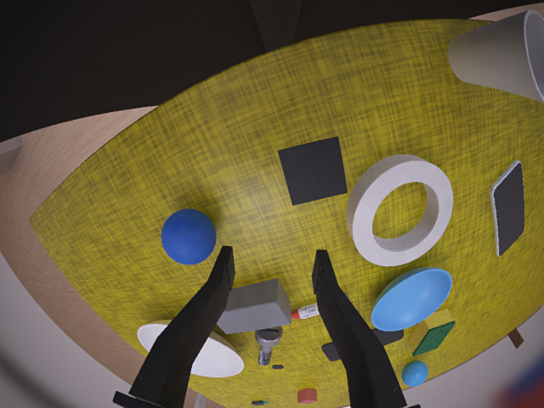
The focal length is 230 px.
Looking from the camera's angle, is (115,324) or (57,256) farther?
(115,324)

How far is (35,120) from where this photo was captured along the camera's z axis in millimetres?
254

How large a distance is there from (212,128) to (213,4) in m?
0.289

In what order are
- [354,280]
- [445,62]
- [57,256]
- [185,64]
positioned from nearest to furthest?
1. [445,62]
2. [354,280]
3. [57,256]
4. [185,64]

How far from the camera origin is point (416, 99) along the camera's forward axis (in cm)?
16.3

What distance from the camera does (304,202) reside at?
209 millimetres

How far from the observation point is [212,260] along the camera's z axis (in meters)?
0.247

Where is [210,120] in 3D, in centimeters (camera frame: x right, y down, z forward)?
(-5.3, -7.2, 18.1)

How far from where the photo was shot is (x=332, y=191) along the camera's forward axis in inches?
7.98

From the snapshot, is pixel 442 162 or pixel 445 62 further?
pixel 442 162

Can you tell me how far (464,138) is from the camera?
172 millimetres

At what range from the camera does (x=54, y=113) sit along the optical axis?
299mm

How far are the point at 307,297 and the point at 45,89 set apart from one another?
52.1 cm

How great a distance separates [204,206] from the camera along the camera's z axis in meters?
0.217

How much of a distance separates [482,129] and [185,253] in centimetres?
32.8

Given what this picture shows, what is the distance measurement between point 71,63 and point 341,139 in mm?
401

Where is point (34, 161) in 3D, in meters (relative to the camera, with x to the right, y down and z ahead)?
(-1.832, -0.324, 1.042)
